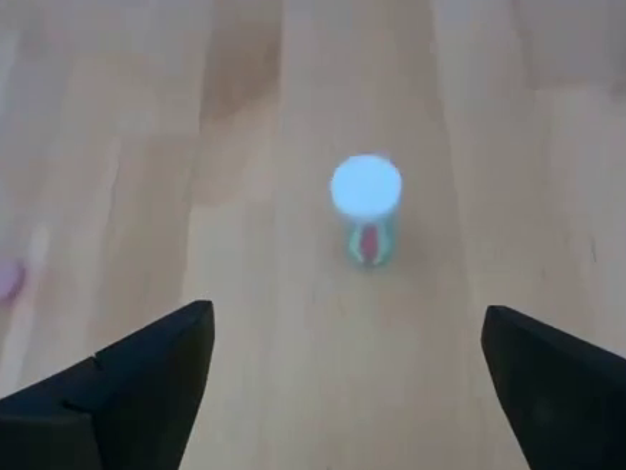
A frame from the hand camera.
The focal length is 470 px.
<question>Seen from the camera, which is farther off, the surface at (529, 442) or the surface at (284, 318)? Format: JSON</question>
<answer>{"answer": "surface at (284, 318)"}</answer>
<question>please estimate depth for the surface at (493, 240)
[centimetres] Format: JSON</question>
<answer>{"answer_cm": 22.5}</answer>
<question>How far back from the lens is the surface at (172, 285)? [centimetres] Format: JSON</question>
<answer>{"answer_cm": 23.7}</answer>
<question>Please determine how far apart the surface at (172, 285) and the surface at (284, 318) are. [centimetres] Format: JSON</question>
<answer>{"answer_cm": 6.2}</answer>
<question>Camera distance of the surface at (603, 169)? [centimetres] Format: JSON</question>
<answer>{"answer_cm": 23.2}</answer>
